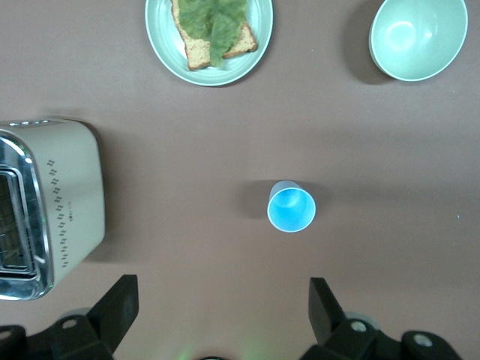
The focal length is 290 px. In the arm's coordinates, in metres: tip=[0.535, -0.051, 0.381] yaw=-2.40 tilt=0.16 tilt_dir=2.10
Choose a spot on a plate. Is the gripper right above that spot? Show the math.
Plate: pixel (166, 40)
Spot straight below the gripper: (243, 166)
Offset right in the image ≈ -0.123 m
Offset up in the image ≈ 0.215 m
Image right, in the arm's axes = (cos(yaw), sin(yaw)) = (cos(-2.40), sin(-2.40)) = (-0.737, -0.675)
Image up, in the arm's axes = (-sin(yaw), cos(yaw)) = (0.675, -0.737)
Move = offset right × image right + offset up × image up = -0.123 × (-0.737, -0.675) + 0.215 × (0.675, -0.737) = (0.236, -0.075) m
Target = tip + move = (0.535, -0.051) + (0.236, -0.075) = (0.771, -0.126) m
Length of the move = √(0.236² + (-0.075)²) = 0.248 m
Lined up (within 0.02 m)? 0.248 ≥ 0.02, so no
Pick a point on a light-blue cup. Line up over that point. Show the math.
Light-blue cup: pixel (290, 209)
Spot straight below the gripper: (243, 166)
Offset right in the image ≈ 0.086 m
Offset up in the image ≈ -0.078 m
Image right, in the arm's axes = (cos(yaw), sin(yaw)) = (cos(-2.40), sin(-2.40)) = (-0.737, -0.675)
Image up, in the arm's axes = (-sin(yaw), cos(yaw)) = (0.675, -0.737)
Move = offset right × image right + offset up × image up = 0.086 × (-0.737, -0.675) + (-0.078) × (0.675, -0.737) = (-0.116, -0.001) m
Target = tip + move = (0.535, -0.051) + (-0.116, -0.001) = (0.419, -0.052) m
Length of the move = √((-0.116)² + (-0.001)²) = 0.116 m
Lined up to begin with (within 0.02 m)? 0.116 ≥ 0.02, so no
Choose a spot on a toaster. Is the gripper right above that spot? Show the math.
Toaster: pixel (52, 206)
Spot straight below the gripper: (243, 166)
Offset right in the image ≈ -0.262 m
Offset up in the image ≈ -0.024 m
Image right, in the arm's axes = (cos(yaw), sin(yaw)) = (cos(-2.40), sin(-2.40)) = (-0.737, -0.675)
Image up, in the arm's axes = (-sin(yaw), cos(yaw)) = (0.675, -0.737)
Move = offset right × image right + offset up × image up = -0.262 × (-0.737, -0.675) + (-0.024) × (0.675, -0.737) = (0.177, 0.195) m
Target = tip + move = (0.535, -0.051) + (0.177, 0.195) = (0.712, 0.144) m
Length of the move = √(0.177² + 0.195²) = 0.263 m
Lined up (within 0.02 m)? 0.263 ≥ 0.02, so no
